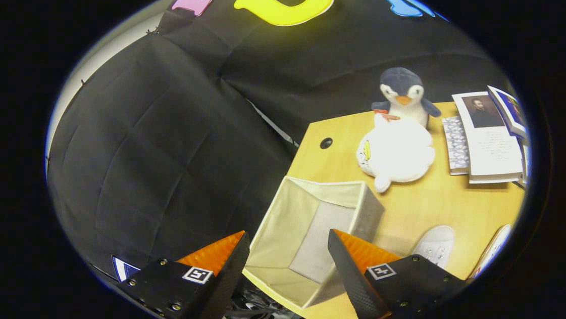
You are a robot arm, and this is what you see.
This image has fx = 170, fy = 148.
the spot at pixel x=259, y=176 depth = 0.966m
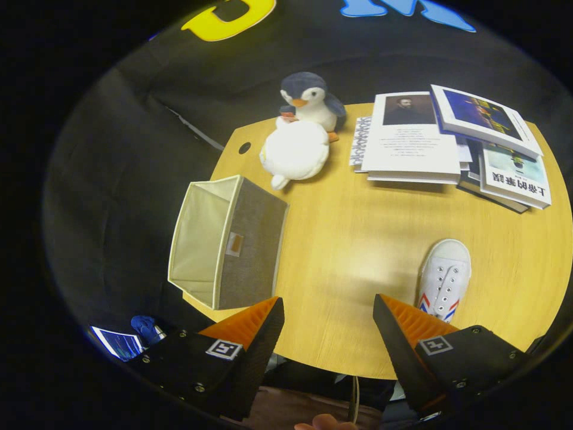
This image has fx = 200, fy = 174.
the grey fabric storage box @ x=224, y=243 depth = 0.302m
